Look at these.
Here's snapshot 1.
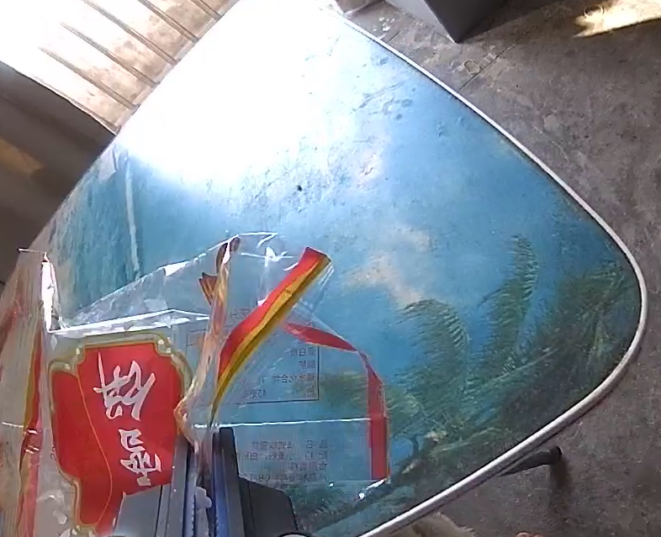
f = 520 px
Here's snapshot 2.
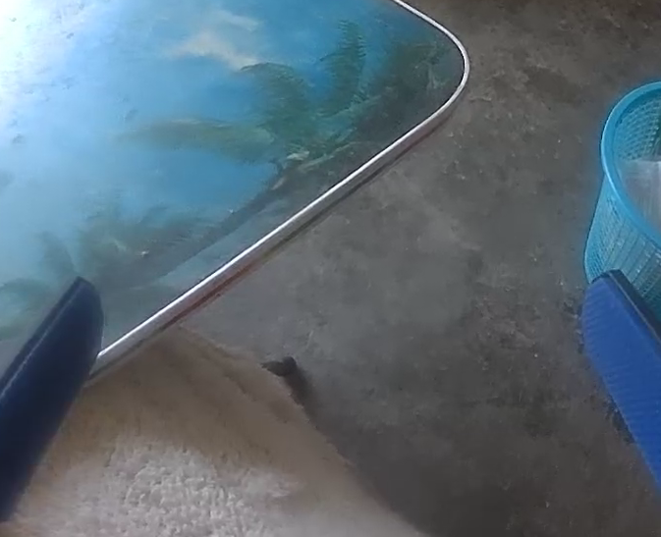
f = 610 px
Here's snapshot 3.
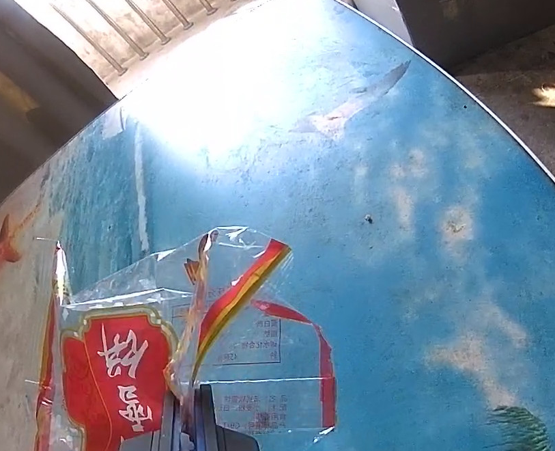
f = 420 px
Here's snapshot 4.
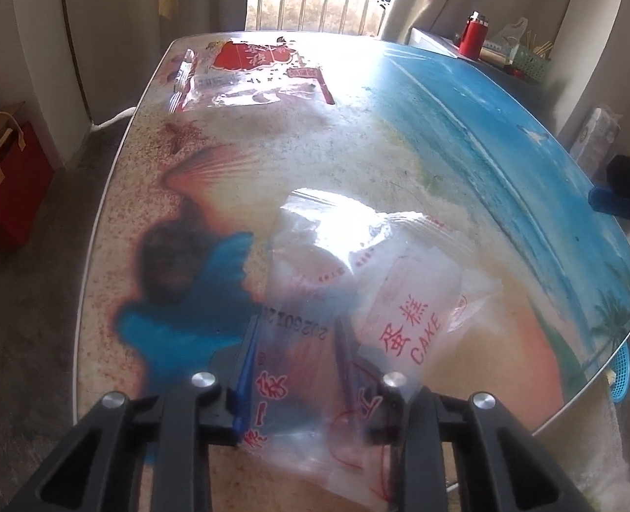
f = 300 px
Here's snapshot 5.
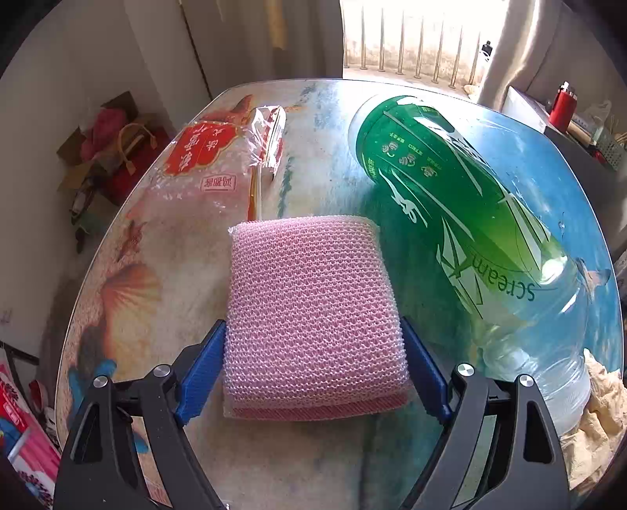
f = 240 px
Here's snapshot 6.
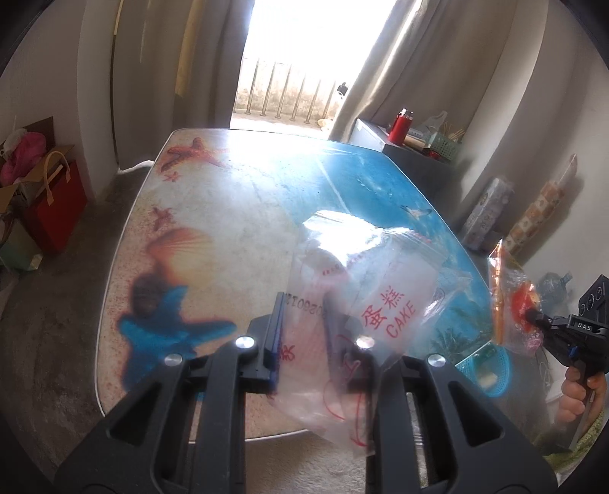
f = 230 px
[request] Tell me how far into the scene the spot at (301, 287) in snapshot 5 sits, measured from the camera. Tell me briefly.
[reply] Around 11.0 cm.
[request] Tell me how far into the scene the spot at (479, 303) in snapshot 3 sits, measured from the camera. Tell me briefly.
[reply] Estimated at 18.6 cm.
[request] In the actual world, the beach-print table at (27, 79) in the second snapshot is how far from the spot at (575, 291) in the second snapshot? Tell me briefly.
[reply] ~66.2 cm
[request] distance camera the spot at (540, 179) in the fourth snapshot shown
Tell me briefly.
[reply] It's about 25.8 cm away.
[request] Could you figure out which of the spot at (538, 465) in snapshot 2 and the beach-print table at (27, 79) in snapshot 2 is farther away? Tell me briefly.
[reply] the spot at (538, 465) in snapshot 2
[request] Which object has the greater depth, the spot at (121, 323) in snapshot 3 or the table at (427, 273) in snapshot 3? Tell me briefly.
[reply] The table at (427, 273) in snapshot 3 is more distant.
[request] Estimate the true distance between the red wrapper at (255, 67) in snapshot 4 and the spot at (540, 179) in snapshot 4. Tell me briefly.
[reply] Somewhere around 31.5 cm.
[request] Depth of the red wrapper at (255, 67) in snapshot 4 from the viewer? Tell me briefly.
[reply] It's roughly 22.1 cm from the lens.
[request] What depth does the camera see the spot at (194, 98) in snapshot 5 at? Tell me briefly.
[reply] 86.1 cm or so.
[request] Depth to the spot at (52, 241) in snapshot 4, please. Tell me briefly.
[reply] That's 64.6 cm.
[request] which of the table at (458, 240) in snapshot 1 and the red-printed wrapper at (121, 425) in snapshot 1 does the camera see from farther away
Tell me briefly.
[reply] The table, by depth.
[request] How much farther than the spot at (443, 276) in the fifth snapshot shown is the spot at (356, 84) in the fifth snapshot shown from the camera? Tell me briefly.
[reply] 15.2 cm, approximately.
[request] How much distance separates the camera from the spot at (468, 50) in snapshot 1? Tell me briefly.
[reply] Depth: 103.3 cm.
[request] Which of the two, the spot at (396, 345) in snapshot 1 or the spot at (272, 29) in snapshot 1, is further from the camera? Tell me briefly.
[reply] Farther: the spot at (272, 29) in snapshot 1
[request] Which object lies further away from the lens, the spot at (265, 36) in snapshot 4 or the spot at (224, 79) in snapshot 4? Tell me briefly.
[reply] Farther: the spot at (265, 36) in snapshot 4
